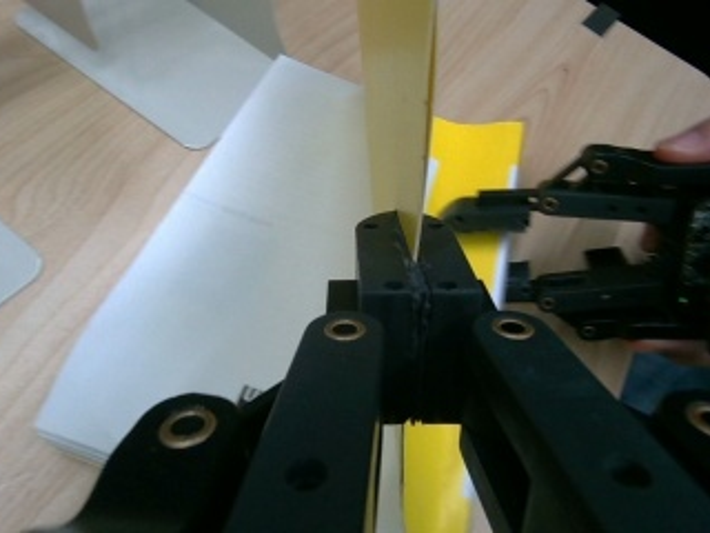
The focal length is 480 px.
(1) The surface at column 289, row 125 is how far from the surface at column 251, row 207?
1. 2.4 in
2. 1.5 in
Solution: 1
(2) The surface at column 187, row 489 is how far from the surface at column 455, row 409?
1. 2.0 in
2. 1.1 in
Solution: 1
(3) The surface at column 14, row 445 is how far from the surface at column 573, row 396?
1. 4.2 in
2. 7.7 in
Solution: 2
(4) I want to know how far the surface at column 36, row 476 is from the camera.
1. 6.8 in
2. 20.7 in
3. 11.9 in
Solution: 1
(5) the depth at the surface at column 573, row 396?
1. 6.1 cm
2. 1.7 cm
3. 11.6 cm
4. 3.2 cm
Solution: 1
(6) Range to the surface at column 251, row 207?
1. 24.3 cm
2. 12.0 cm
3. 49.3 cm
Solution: 1
